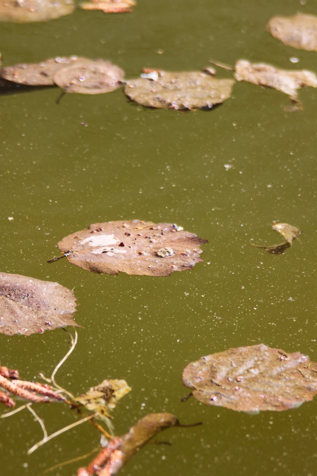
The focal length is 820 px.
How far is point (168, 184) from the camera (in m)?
0.422
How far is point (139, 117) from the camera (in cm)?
47.2
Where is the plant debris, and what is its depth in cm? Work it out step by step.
Pixel: (133, 248)
Edges: (58, 246), (200, 250)
Span in the image = sqrt((200 - 58)^2 + (250 - 246)^2) = 142 px
Physical span ≈ 6.5 cm
Distance from the camera = focal length * physical span / span in the image = 820 * 6.5 / 142 = 37.5 cm
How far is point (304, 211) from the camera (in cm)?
41.0
